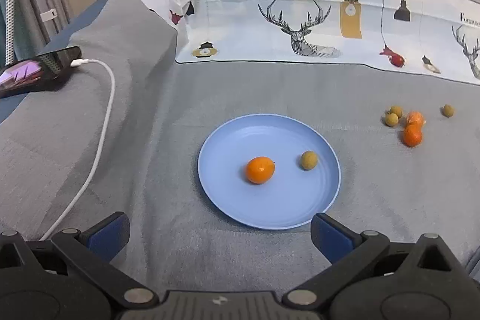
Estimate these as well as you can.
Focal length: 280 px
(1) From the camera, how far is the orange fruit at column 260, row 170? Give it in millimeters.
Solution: Estimated at 351 mm.
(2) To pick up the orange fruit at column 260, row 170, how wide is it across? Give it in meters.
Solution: Roughly 0.040 m.
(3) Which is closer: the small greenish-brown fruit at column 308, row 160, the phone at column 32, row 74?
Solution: The phone is nearer.
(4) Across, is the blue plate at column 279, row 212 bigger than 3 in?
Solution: Yes.
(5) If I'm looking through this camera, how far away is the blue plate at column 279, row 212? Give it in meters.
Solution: The blue plate at column 279, row 212 sits about 0.334 m away.
